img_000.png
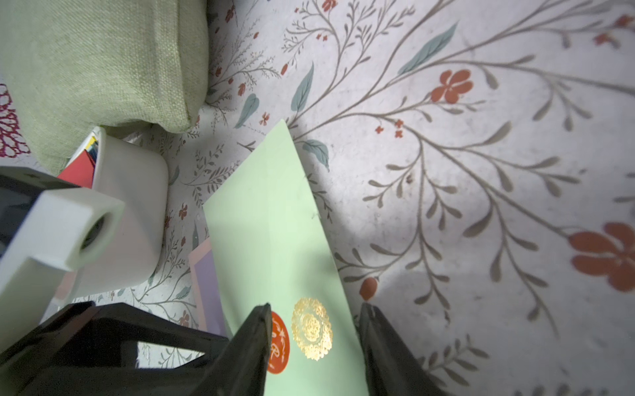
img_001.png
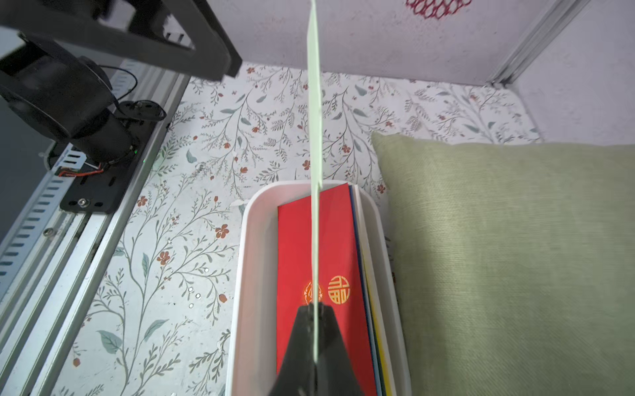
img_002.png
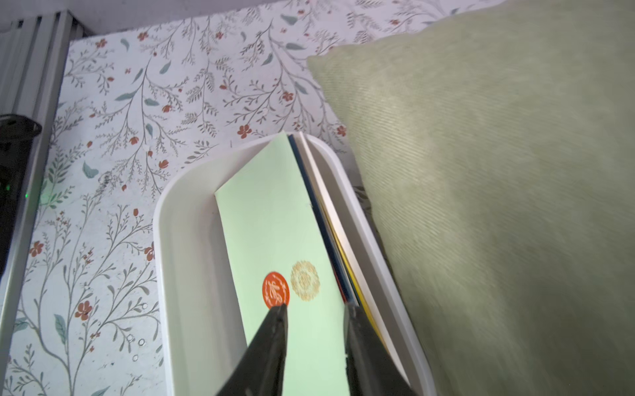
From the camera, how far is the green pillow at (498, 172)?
About 12.9 centimetres.
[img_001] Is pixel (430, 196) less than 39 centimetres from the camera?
Yes.
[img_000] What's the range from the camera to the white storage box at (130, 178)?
About 22.2 centimetres.
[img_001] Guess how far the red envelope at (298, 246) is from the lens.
About 27.5 centimetres.
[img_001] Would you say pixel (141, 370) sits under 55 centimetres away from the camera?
Yes.
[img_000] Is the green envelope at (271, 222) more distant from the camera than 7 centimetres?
Yes.
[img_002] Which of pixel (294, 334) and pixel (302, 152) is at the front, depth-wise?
Pixel (294, 334).
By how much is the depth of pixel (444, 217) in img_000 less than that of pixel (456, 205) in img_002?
4.1 centimetres.
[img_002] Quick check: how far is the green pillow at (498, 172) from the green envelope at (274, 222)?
About 15.4 centimetres.
